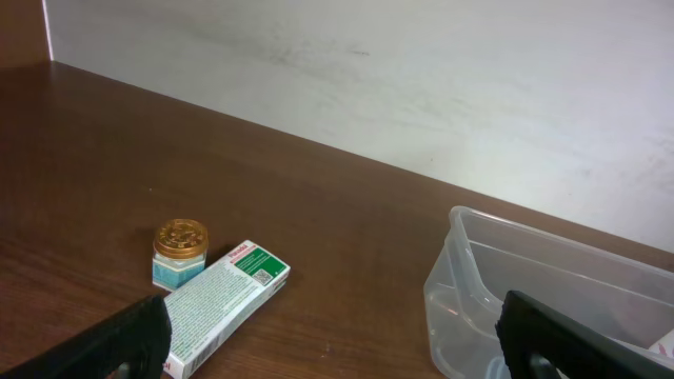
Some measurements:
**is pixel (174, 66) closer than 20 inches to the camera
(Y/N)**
N

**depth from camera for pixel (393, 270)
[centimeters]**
38.5 centimeters, roughly.

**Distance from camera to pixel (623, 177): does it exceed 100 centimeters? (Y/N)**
N

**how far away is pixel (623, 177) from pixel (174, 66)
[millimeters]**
Roughly 831 millimeters in a straight line.

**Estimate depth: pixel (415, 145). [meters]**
Depth: 0.625 meters.

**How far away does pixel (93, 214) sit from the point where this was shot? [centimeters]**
Maybe 33.0 centimeters.

